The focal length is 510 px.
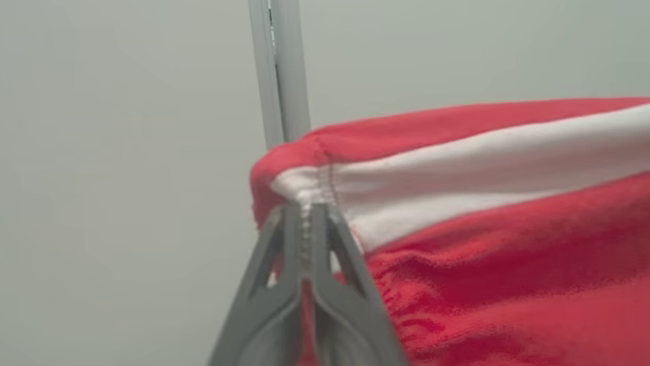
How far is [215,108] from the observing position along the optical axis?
2.186 feet

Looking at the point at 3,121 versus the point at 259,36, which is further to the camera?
the point at 259,36

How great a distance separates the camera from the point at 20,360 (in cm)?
57.6

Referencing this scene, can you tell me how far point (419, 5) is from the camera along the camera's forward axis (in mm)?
792

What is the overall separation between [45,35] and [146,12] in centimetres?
11.5

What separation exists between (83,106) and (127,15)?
0.388ft

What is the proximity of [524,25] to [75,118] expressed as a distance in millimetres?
733

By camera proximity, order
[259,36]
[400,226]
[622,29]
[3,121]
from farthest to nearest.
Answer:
[622,29] > [259,36] > [3,121] > [400,226]

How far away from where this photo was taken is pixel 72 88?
1.890 ft

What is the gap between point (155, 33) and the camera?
614mm

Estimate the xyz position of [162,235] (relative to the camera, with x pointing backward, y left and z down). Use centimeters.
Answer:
(-64.7, 20.5, 6.5)

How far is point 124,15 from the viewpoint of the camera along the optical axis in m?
0.594

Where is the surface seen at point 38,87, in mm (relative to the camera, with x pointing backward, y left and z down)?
(-558, 315, -105)

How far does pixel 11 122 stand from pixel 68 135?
0.059m

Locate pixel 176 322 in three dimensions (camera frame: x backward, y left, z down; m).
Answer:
(-0.668, 0.193, 0.181)

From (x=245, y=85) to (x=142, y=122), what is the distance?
0.467 ft

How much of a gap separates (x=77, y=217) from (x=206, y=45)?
0.260 metres

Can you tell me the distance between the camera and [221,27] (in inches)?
25.77

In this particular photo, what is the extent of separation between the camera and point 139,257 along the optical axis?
63.6 centimetres

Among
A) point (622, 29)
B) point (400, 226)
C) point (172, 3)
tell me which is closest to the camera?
point (400, 226)

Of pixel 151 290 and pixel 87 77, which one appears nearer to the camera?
pixel 87 77

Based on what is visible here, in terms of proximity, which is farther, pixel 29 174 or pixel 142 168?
pixel 142 168

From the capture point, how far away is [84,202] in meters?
0.597
